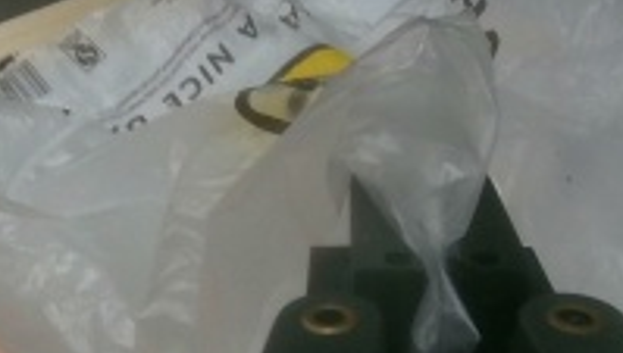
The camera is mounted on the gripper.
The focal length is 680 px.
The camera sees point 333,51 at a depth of 39.9 cm.
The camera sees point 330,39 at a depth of 41.0 cm.
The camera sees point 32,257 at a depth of 27.1 cm.
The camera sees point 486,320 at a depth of 8.2 cm.
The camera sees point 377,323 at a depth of 7.1 cm.
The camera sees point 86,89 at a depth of 36.0 cm.
